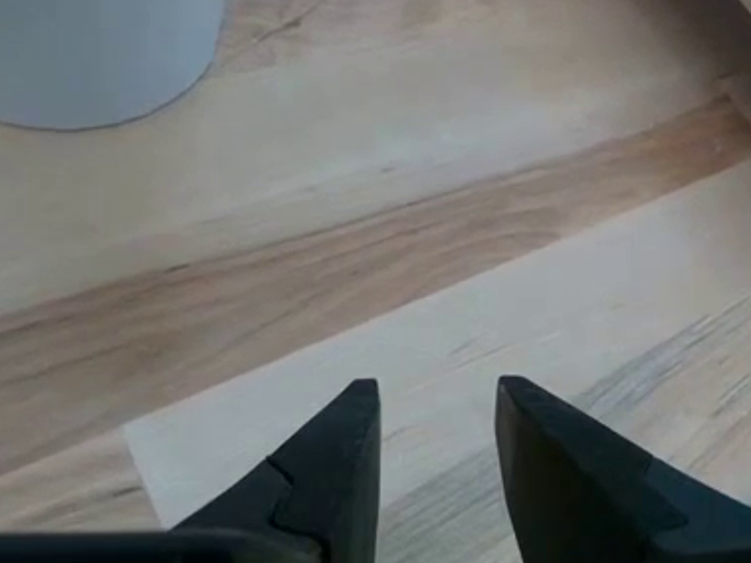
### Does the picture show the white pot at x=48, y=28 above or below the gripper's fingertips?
above

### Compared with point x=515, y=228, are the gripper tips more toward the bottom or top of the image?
bottom

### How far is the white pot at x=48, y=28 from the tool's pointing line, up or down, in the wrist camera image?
0.062 m up

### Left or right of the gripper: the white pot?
left

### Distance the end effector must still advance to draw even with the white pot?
0.048 m

